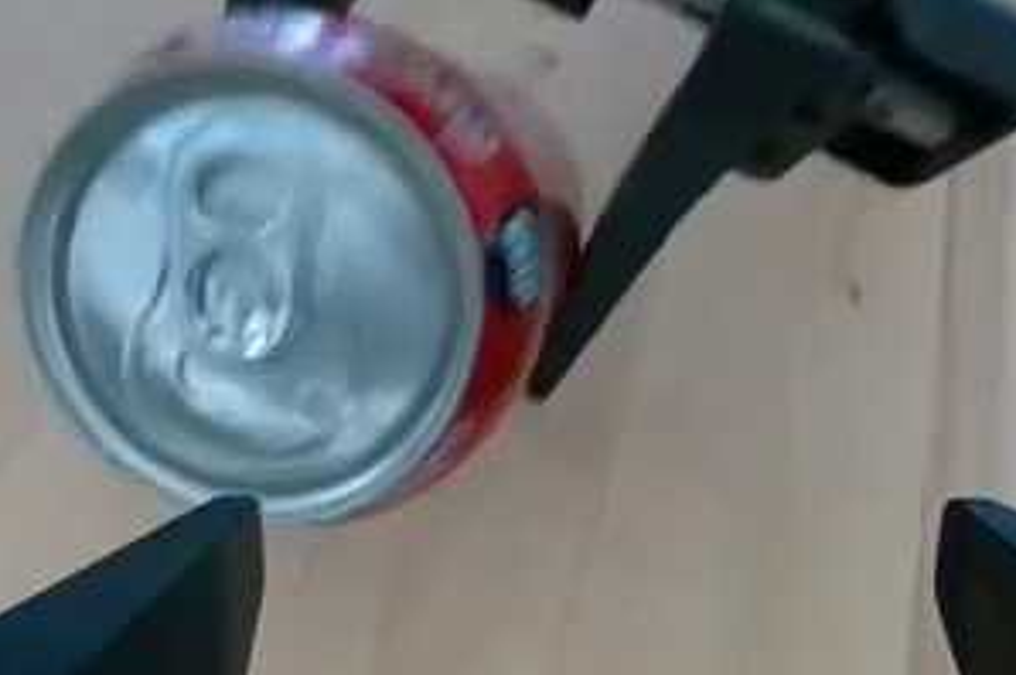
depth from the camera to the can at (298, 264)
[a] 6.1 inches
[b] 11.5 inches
a
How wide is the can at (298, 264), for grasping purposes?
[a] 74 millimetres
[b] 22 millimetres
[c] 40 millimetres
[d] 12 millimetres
a
